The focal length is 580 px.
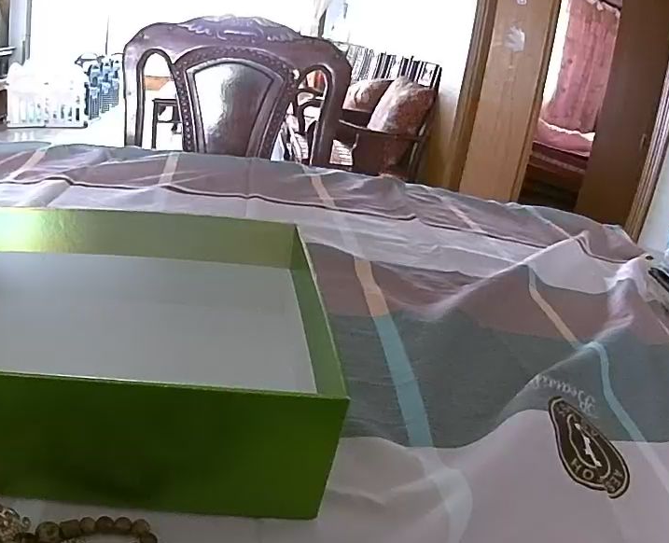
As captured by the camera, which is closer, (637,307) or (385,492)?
(385,492)

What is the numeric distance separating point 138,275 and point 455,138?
2.188m

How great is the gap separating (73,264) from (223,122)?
80.5 cm

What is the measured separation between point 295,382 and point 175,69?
0.926 metres

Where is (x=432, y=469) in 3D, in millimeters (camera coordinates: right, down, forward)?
(58, 108, 308)

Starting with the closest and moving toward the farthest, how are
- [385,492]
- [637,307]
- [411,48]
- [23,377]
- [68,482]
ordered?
1. [23,377]
2. [68,482]
3. [385,492]
4. [637,307]
5. [411,48]

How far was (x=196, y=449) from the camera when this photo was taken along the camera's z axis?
0.226 metres

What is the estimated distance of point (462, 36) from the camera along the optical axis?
2363 millimetres

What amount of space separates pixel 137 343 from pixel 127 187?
37.0 centimetres

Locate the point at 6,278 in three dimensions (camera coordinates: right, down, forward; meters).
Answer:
(-0.242, -0.004, 0.381)

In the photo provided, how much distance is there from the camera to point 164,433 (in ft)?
0.719

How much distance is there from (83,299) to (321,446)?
0.251 metres

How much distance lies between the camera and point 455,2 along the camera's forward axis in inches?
96.19

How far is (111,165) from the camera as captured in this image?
75.4cm

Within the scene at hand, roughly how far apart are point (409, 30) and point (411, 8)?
149 millimetres

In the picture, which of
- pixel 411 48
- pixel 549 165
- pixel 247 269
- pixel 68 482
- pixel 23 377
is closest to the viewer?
pixel 23 377

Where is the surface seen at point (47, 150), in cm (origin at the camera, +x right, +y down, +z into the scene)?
(-42.4, -20.5, 79.4)

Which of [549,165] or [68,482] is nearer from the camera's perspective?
[68,482]

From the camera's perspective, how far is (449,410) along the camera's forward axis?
1.201 feet

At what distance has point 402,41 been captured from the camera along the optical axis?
138.93 inches

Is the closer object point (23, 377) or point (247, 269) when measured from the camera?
point (23, 377)

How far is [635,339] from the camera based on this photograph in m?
0.537

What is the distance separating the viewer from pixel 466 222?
2.602 feet
